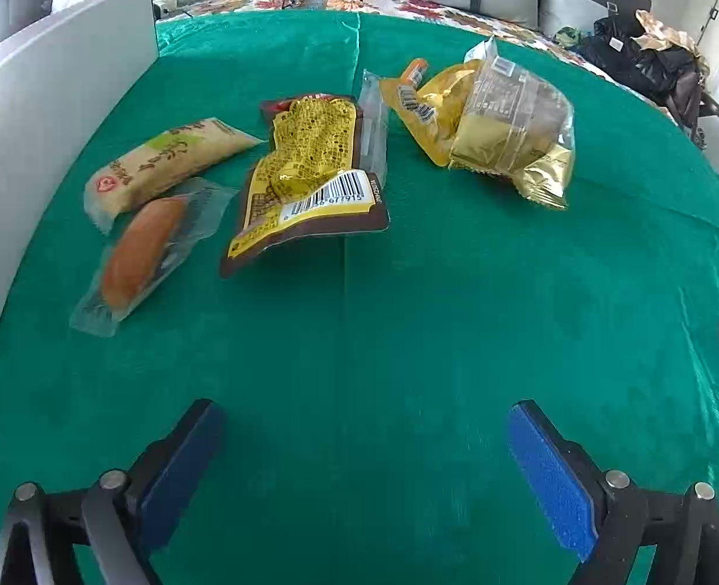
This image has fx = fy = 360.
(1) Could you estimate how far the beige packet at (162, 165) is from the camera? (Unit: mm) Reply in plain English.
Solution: Measured from the camera, the beige packet at (162, 165) is 154 mm away.
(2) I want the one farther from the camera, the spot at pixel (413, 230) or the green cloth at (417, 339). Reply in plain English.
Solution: Of the spot at pixel (413, 230) and the green cloth at (417, 339), the one with the larger depth is the spot at pixel (413, 230).
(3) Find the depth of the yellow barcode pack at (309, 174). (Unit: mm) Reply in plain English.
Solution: The distance between the lens and the yellow barcode pack at (309, 174) is 151 mm.
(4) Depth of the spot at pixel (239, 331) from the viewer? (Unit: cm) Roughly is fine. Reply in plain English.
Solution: The spot at pixel (239, 331) is at a depth of 13 cm.
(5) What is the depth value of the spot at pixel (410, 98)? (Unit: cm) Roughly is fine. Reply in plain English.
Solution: The spot at pixel (410, 98) sits 20 cm from the camera.
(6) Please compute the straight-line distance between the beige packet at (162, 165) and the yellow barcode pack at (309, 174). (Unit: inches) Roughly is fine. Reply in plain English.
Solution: The distance from the beige packet at (162, 165) to the yellow barcode pack at (309, 174) is 3 in.
